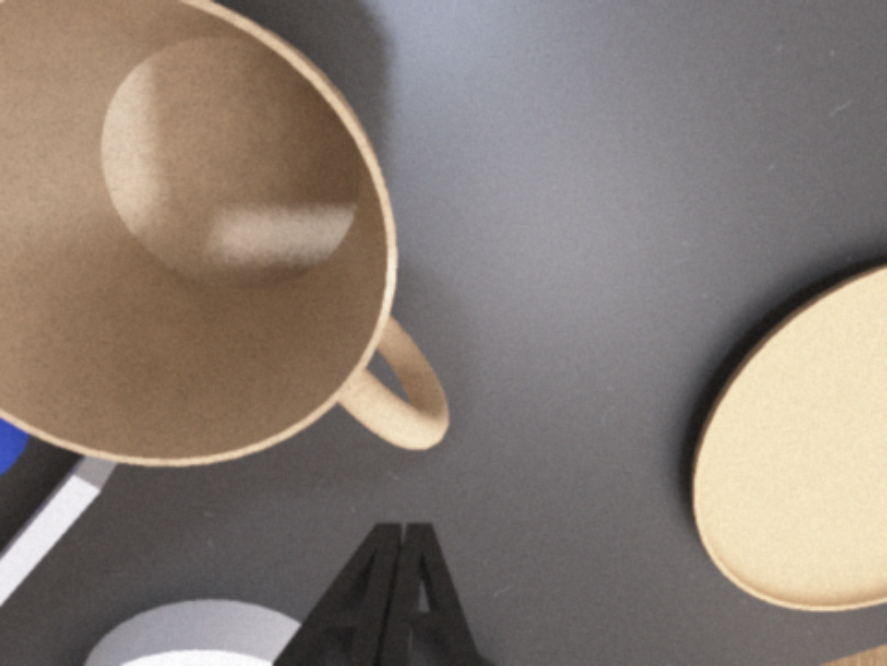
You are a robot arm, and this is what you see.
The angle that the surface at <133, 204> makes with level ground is 0°.
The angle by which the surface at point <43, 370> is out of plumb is 3°.
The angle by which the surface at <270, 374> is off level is 86°.
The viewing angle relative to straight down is 24°.
